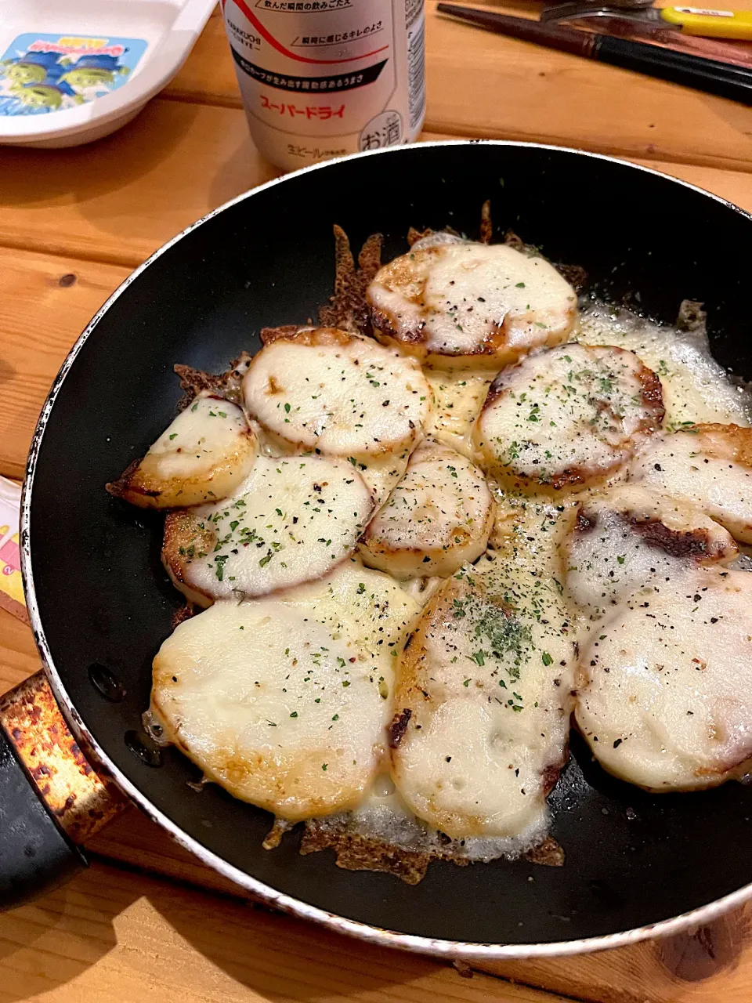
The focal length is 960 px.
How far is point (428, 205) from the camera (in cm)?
35.9
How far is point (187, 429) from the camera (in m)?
0.31
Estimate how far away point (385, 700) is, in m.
0.26
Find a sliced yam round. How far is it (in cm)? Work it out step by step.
Position in the image: (483, 703)
Endpoints: (464, 838), (505, 565)
Apparent size = sqrt((505 - 464)^2 + (838 - 565)^2) = 276 px
True size ≈ 7.5 cm
Distance from the camera = focal length * true size / apparent size = 960 * 7.5 / 276 = 26.1 cm
